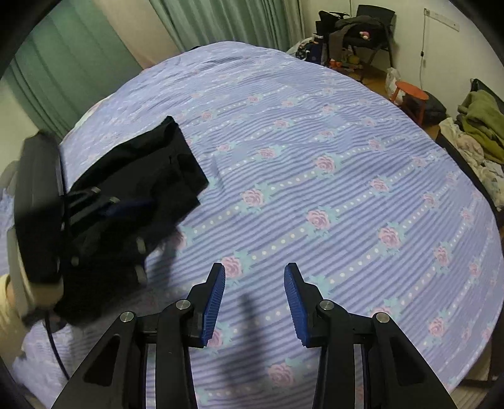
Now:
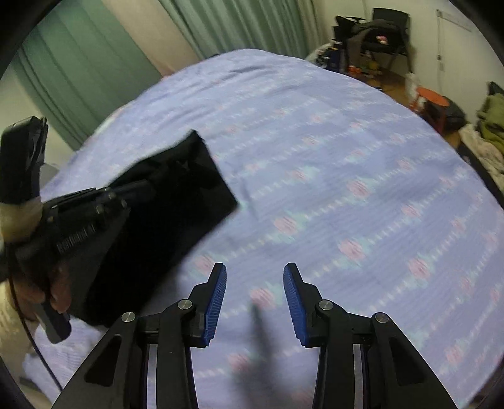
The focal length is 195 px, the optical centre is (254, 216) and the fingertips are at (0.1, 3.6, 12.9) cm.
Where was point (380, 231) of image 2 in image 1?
[348, 203]
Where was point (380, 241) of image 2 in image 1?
[348, 211]
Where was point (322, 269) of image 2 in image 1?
[289, 237]
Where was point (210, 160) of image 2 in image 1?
[185, 143]
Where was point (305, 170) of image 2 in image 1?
[274, 149]
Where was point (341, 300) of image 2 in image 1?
[313, 271]
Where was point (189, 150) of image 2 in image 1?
[164, 135]
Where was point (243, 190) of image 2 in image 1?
[213, 168]
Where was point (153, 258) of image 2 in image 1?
[130, 238]
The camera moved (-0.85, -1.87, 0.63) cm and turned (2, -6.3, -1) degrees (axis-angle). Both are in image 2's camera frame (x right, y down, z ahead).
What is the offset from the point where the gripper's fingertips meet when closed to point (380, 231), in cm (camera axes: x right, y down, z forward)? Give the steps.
Match in image 1: (348, 203)
Lens distortion: too large to triangulate
Depth ≈ 14.8 cm
Right of the camera ≈ 11.3 cm
Down from the camera ≈ 1.4 cm
From the fingertips = (right, down, depth) - fingertips = (11.3, 1.4, 14.8) - (0.1, 3.6, 12.9) = (11.2, -2.2, 1.9) cm
Would the fingertips close on that exact spot? no
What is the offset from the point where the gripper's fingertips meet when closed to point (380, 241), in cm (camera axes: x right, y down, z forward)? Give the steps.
Match in image 1: (348, 211)
Lens distortion: too large to triangulate
Depth ≈ 14.4 cm
Right of the camera ≈ 11.0 cm
Down from the camera ≈ 2.2 cm
From the fingertips = (right, down, depth) - fingertips = (11.0, 2.2, 14.4) - (0.1, 3.6, 12.9) = (10.9, -1.4, 1.5) cm
Would the fingertips close on that exact spot? no
